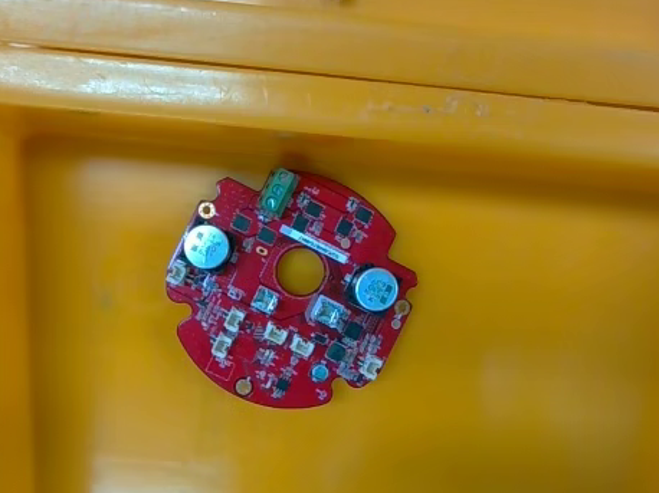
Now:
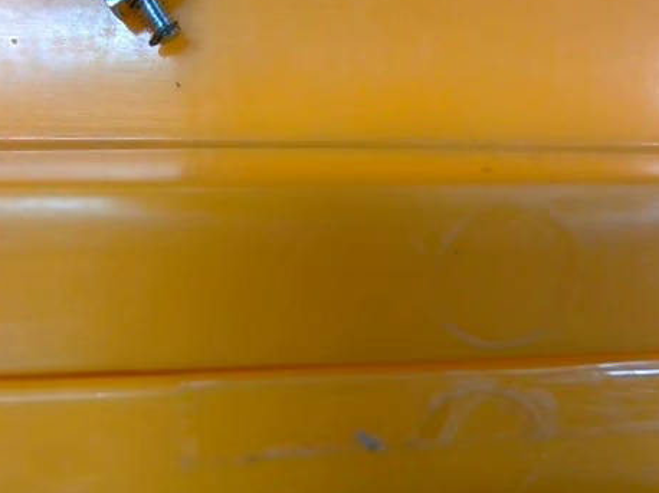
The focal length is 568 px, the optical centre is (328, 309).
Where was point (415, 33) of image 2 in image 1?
[463, 3]
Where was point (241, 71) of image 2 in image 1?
[376, 15]
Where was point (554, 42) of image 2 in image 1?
[535, 12]
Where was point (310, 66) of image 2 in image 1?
[410, 16]
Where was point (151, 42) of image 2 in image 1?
out of view
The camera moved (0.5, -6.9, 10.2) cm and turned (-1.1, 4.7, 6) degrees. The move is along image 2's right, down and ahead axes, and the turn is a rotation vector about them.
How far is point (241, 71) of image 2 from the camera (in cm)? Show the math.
In image 1: (376, 15)
Lens distortion: small
Corrected for the turn = (376, 15) rotated by (1.1, -4.7, -6) degrees = (298, 0)
Disparity in y = 0 − 71 = -71 px
Pixels from centre = 0 − 309 = -309 px
Depth = (focal length × move down − pixels from centre × move ahead) ÷ disparity = (568 × (-6.9) − (-309) × 10.2) ÷ (-71) = (-3919.2 − (-3151.8)) ÷ (-71) = -767.4 ÷ (-71) = 10.8 cm
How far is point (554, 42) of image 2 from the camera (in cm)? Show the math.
In image 1: (535, 12)
Lens distortion: small
Corrected for the turn = (535, 12) rotated by (1.1, -4.7, -6) degrees = (454, -12)
Disparity in x = 454 − 554 = -100 px
Pixels from centre = 454 − 328 = 126 px
Depth = (focal length × move right − pixels from centre × move ahead) ÷ disparity = (568 × 0.5 − 126 × 10.2) ÷ (-100) = (284 − 1285.2) ÷ (-100) = -1001.2 ÷ (-100) = 10.0 cm
